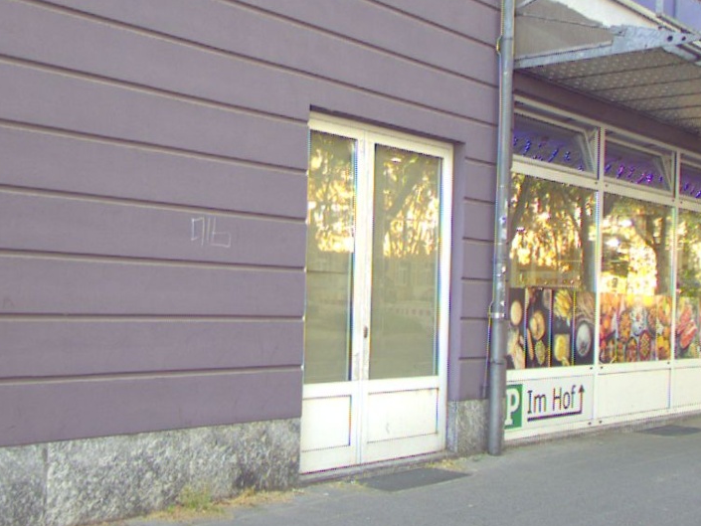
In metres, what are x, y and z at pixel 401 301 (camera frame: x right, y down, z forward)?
(0.37, 0.29, 7.72)

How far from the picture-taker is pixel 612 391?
34.8 ft

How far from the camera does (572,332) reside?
9.85 m

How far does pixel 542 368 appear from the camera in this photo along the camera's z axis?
9.43 m

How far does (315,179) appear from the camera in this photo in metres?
6.91

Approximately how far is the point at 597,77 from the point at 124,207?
216 inches

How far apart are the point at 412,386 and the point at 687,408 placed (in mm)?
5368

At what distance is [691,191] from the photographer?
14799mm

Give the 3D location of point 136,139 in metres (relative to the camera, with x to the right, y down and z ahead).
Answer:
(-1.20, -0.66, 5.43)

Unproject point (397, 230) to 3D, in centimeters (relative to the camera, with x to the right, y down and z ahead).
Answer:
(33, -24, 768)

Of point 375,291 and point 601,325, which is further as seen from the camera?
point 601,325

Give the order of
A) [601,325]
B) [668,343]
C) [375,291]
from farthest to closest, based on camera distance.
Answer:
[668,343] > [601,325] > [375,291]

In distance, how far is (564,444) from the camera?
8956 mm

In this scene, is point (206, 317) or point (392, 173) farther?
point (392, 173)

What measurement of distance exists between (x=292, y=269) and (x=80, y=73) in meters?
1.99

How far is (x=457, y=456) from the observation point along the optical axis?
785cm

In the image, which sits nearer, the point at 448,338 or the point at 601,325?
the point at 448,338

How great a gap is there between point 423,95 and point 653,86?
3198 mm

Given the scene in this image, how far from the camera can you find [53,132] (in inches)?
195

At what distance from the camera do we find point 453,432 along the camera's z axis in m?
8.16

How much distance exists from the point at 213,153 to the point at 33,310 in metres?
1.55

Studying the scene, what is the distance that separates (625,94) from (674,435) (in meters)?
3.21

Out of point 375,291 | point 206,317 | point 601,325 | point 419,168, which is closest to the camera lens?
point 206,317
